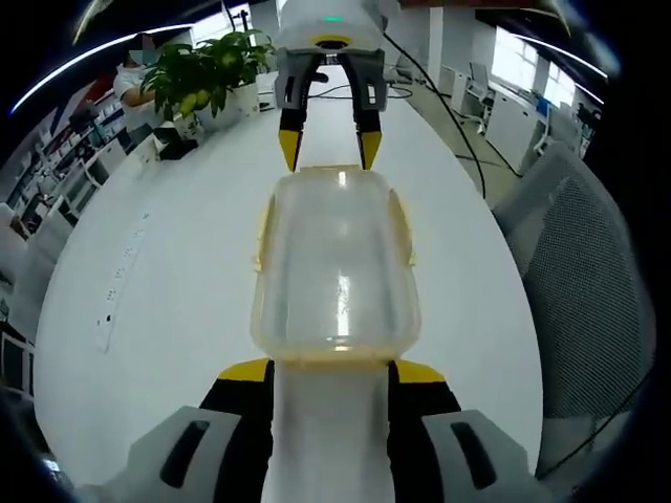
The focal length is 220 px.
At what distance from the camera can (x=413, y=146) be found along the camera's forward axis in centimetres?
37.6

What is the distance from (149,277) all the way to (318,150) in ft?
1.15

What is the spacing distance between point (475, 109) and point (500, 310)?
371.7 cm

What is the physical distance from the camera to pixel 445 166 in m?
0.34

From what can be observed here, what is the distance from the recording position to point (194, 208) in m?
0.31

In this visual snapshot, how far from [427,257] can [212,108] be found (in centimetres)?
57.2

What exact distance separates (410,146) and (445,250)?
252mm

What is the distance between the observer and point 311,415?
0.15 m

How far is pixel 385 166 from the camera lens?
0.33m

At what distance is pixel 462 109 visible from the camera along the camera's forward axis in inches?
93.25

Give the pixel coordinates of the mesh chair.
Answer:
[588,283]

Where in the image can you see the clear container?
(336, 261)

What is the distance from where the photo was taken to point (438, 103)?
2916 mm

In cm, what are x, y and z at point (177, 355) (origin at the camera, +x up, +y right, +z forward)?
(-10.4, -16.8, 18.1)

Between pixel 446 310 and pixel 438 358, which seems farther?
pixel 446 310

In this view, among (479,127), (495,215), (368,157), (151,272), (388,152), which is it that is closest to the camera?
(368,157)

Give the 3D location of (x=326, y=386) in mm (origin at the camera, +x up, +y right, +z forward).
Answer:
(-109, -5, 170)

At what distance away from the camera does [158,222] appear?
0.30m

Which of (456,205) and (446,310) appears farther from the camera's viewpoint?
(456,205)
